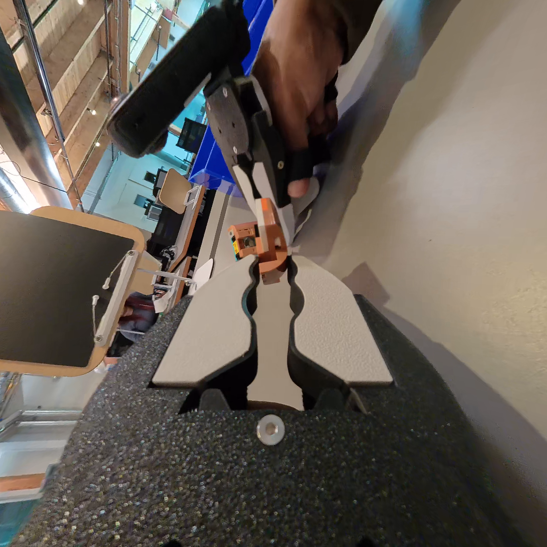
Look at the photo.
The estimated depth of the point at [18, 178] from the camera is 127.9 inches.
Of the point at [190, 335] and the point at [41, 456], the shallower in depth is the point at [190, 335].
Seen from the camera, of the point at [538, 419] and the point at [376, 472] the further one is the point at [538, 419].
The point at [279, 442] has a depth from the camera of 1.9 inches.
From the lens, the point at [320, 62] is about 6.8 inches away.
